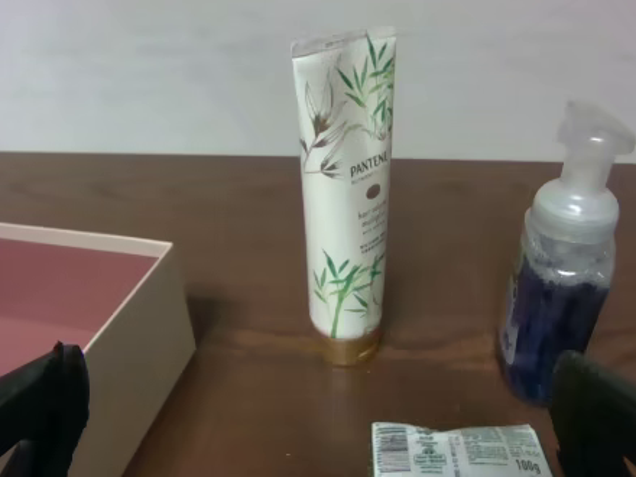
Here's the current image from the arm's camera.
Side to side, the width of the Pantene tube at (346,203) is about 5 centimetres.
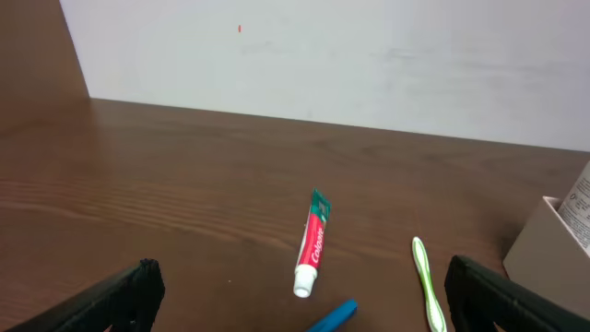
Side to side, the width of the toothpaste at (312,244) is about 2 centimetres.
